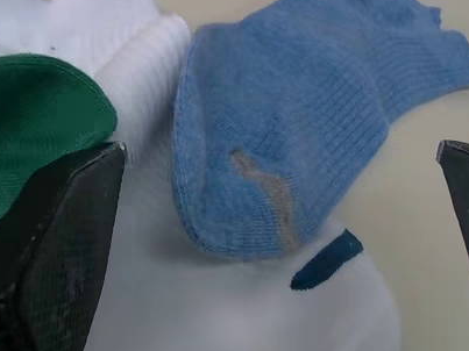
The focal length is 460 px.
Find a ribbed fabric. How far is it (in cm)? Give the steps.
Position in the image: (293, 90)
Opposite edges: (223, 24), (359, 171)
Size in pixels = √((359 − 223)² + (171 − 24)²) = 200 px
Actual size ≈ 8.0 cm
Distance from the camera = focal length × actual size ÷ size in pixels = 460 × 8.0 ÷ 200 = 18.4 cm
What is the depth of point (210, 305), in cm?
11.5
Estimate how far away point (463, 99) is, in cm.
23.1
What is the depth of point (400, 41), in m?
0.236
